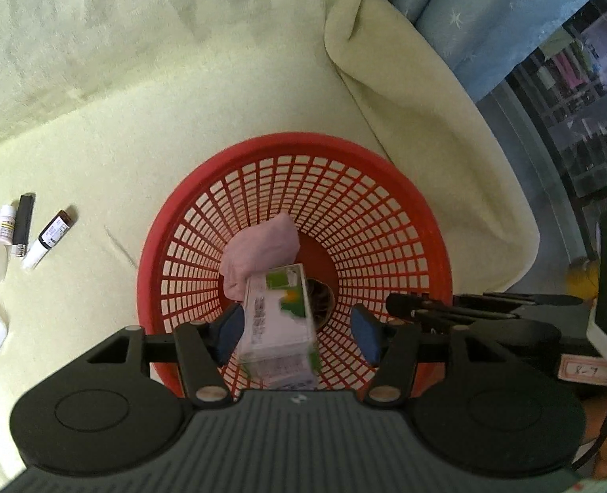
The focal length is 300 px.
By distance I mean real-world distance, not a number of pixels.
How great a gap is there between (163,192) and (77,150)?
15.6cm

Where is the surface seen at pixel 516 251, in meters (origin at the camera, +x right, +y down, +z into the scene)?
(0.291, 0.006, 0.331)

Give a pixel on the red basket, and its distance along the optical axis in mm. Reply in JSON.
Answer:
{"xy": [433, 239], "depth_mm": 192}

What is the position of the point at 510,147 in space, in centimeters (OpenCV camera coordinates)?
(118.0, -57.1, 133.6)

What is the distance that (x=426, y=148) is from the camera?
1.421ft

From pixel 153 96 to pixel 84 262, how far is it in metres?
0.254

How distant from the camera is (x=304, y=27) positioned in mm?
405

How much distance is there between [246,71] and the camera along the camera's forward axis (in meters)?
0.415

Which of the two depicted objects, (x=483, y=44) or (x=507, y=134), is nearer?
(x=483, y=44)

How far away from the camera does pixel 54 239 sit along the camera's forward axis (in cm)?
27.0

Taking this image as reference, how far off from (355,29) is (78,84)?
44.8 cm

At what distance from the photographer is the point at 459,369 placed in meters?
0.067

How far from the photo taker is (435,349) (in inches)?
3.50

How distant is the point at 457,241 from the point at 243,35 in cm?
46.6

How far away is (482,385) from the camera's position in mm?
59

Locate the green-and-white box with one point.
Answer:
(277,322)

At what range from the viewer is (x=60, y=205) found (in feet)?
0.962

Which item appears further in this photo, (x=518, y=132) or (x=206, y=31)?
(x=518, y=132)
